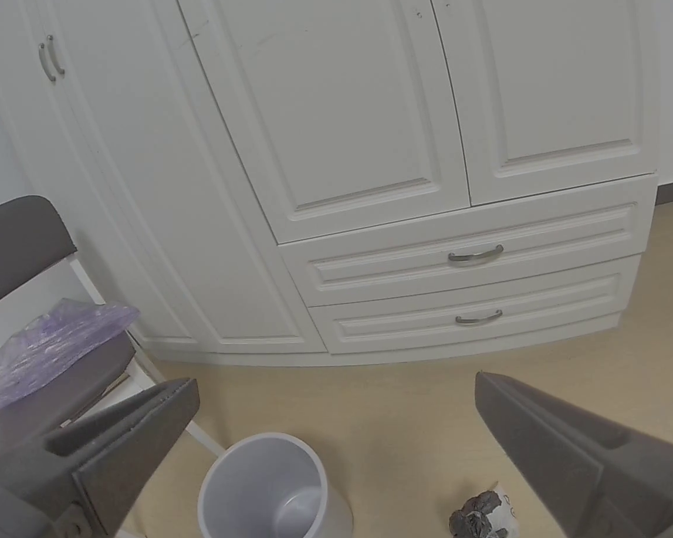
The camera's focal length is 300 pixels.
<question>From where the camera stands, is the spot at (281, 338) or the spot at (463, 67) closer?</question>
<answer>The spot at (463, 67).</answer>
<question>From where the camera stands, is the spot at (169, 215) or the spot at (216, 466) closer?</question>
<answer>The spot at (216, 466).</answer>
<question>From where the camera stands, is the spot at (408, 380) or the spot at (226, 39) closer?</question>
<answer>The spot at (226, 39).</answer>
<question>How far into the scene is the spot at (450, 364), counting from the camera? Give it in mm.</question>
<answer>779 mm.</answer>
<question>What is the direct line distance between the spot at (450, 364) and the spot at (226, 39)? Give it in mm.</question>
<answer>888 mm.</answer>
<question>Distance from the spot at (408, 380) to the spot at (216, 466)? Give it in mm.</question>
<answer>509 mm.</answer>
